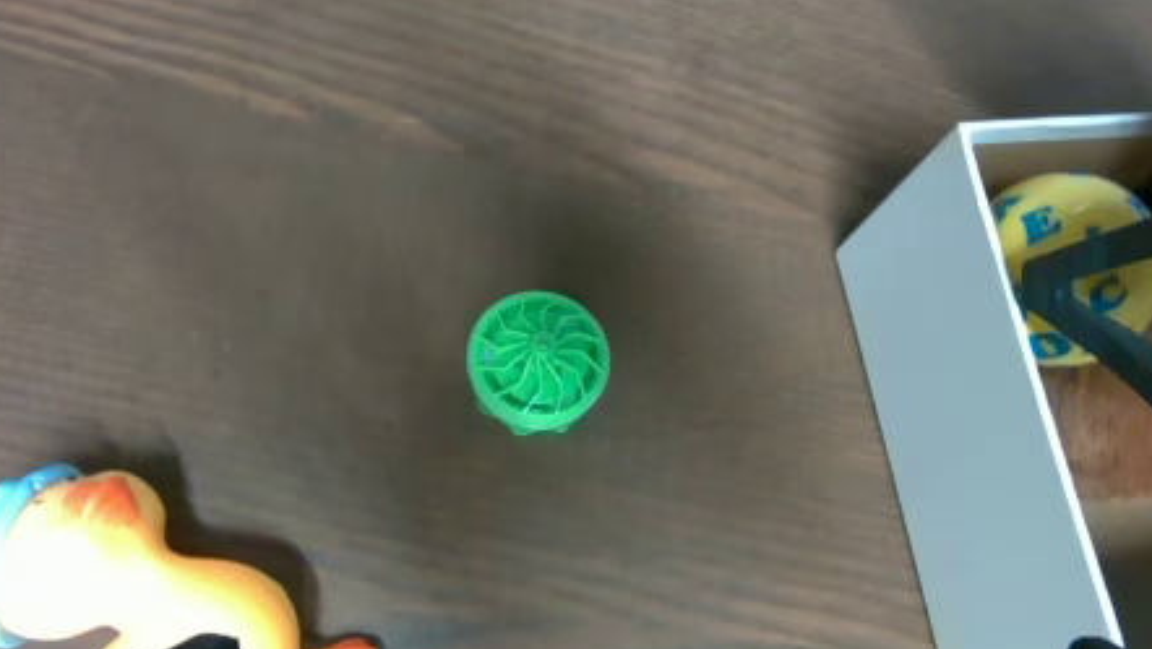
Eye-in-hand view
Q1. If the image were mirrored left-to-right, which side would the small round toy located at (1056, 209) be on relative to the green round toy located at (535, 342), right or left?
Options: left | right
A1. left

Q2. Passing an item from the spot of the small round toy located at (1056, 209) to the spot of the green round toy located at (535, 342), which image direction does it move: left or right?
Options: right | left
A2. left

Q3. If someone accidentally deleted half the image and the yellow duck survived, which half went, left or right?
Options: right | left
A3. right

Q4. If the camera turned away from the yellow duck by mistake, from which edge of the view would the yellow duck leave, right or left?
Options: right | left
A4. left

